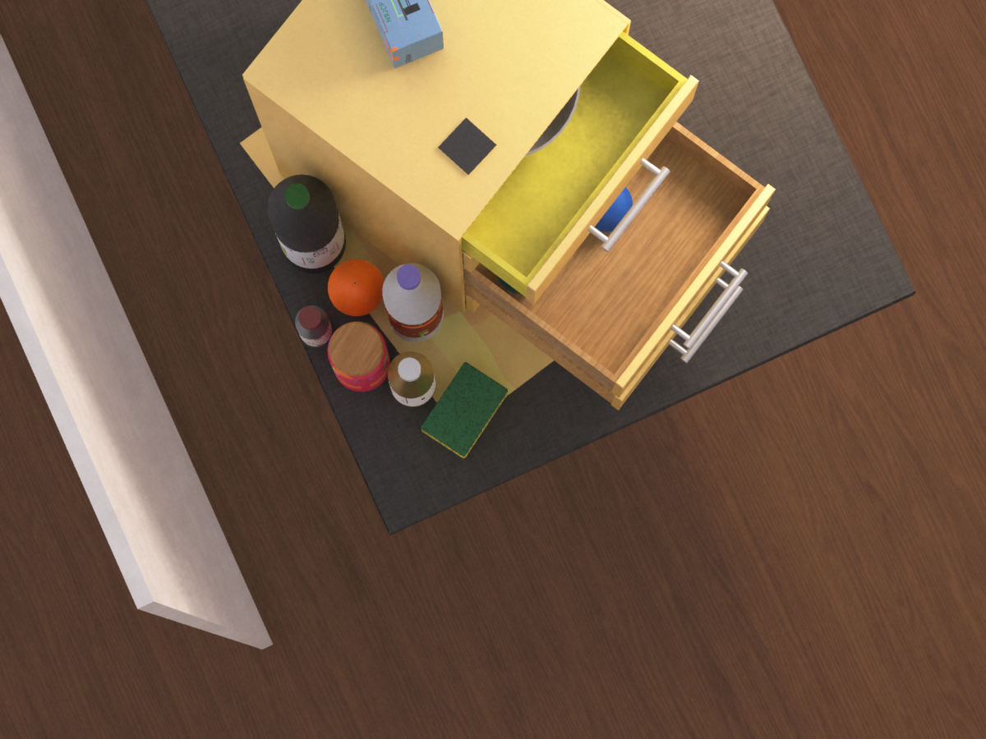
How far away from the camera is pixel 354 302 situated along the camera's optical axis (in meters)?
3.365

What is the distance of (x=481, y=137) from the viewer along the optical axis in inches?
115.28

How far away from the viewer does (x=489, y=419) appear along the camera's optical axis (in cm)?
338.5

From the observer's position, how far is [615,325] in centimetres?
321.0

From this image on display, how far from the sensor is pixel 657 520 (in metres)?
4.320

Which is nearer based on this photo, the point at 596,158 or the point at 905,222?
the point at 596,158

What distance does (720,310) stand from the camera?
10.712ft

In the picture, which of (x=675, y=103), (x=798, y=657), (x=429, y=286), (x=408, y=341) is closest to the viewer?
(x=675, y=103)

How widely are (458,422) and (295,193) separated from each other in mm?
430

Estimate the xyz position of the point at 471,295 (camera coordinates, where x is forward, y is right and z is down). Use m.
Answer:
(3.303, -0.029, -0.098)

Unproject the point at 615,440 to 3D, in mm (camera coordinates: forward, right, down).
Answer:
(4340, 212, 124)

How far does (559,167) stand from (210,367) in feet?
4.814

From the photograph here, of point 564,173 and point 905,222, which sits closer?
point 564,173

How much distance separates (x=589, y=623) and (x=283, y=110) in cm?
159.3

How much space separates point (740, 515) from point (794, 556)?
0.380ft

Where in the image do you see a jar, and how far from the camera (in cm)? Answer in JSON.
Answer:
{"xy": [358, 356], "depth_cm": 327.4}

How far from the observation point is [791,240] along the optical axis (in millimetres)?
3445

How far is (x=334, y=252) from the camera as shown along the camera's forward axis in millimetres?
3359

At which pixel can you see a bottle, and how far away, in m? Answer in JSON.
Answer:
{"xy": [413, 302], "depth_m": 3.203}
